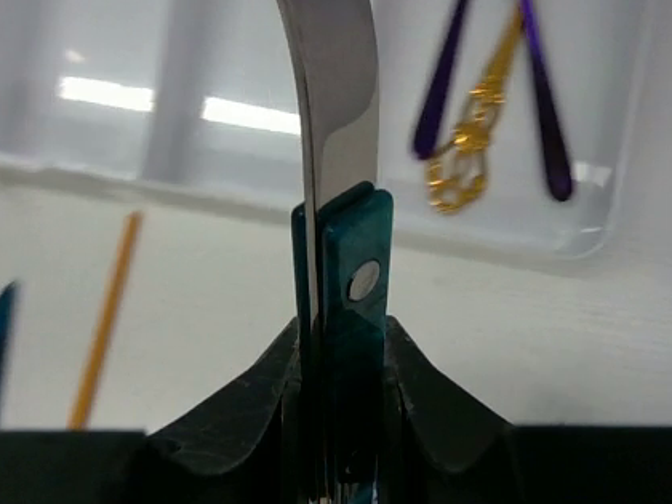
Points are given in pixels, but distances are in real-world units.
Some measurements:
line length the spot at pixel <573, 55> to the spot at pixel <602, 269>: 9.0cm
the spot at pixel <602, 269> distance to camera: 26.3cm
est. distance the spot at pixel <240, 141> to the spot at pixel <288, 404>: 20.0cm
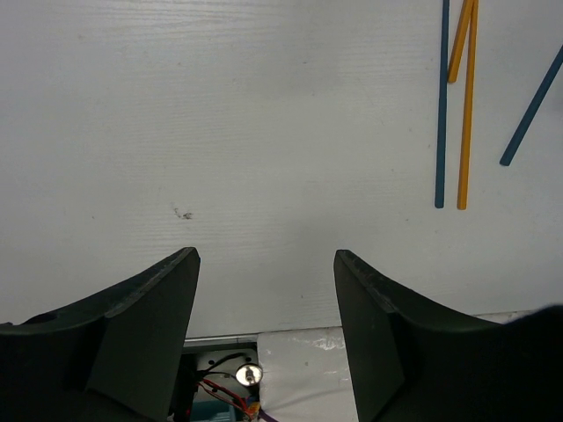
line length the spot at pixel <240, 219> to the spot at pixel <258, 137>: 7.7cm
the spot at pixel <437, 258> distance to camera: 35.7cm
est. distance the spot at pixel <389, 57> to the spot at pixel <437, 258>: 20.5cm
